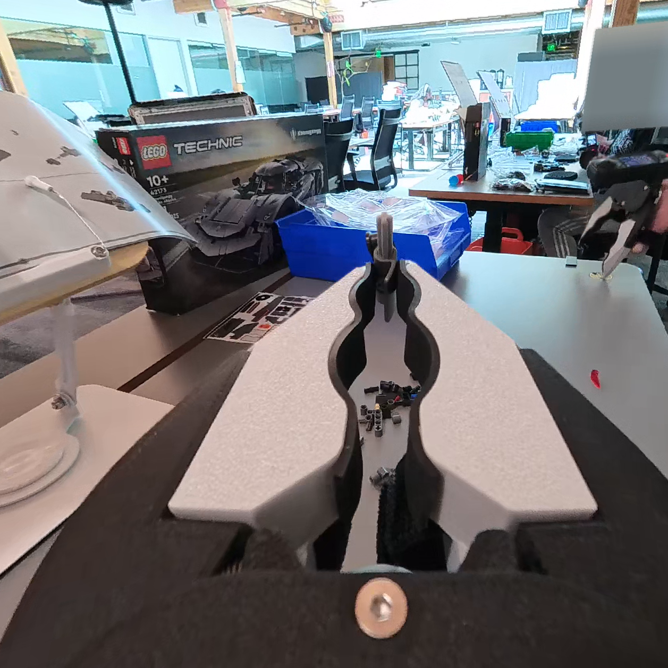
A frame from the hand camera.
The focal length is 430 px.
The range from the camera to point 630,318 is 54.1 cm.
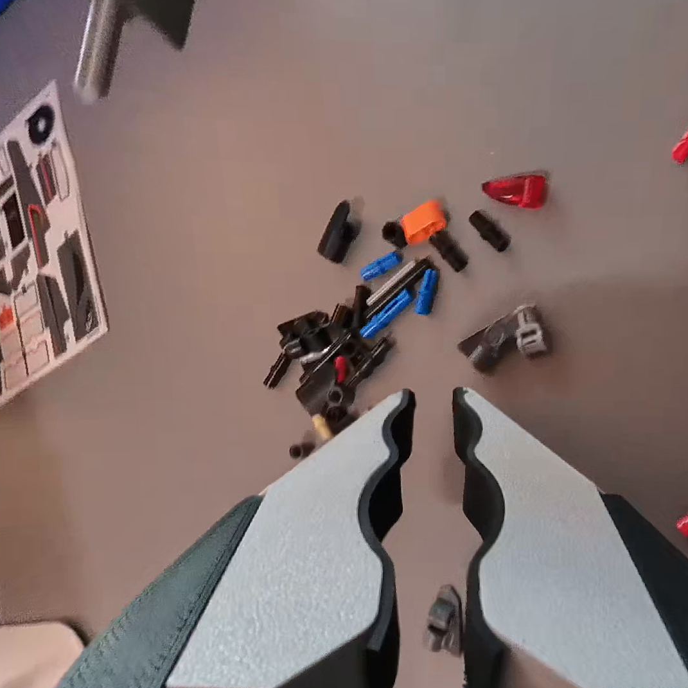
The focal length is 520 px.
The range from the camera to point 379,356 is 19.5 cm.
